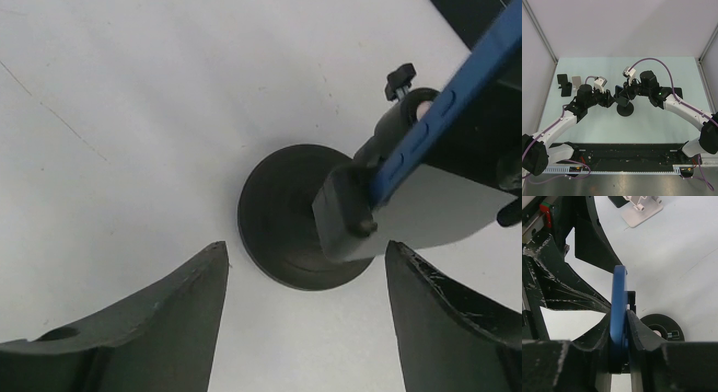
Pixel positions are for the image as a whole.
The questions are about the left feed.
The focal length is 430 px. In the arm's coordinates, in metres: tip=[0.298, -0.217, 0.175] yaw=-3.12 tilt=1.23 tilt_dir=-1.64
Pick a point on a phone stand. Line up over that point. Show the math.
Phone stand: at (286, 217)
Going straight down, the gripper lands at: (251, 292)
Gap right in the picture ~ 0.022 m
Gap up in the picture ~ 0.053 m
Picture right, in the arm's axes = (cos(yaw), sin(yaw)) = (cos(-3.12), sin(-3.12)) = (-1.000, -0.022)
Picture up, in the arm's axes = (-sin(yaw), cos(yaw)) = (0.022, -1.000)
Move = gap right * picture right + gap up * picture up = 0.022 * (-1.000, -0.022) + 0.053 * (0.022, -1.000) = (-0.021, -0.053) m
Goal = tip + move = (0.298, -0.217) + (-0.021, -0.053) = (0.277, -0.270) m
Distance to move = sqrt((-0.021)**2 + (-0.053)**2) = 0.057 m
Lined up before the move (within 0.02 m)? 0.057 >= 0.02, so no
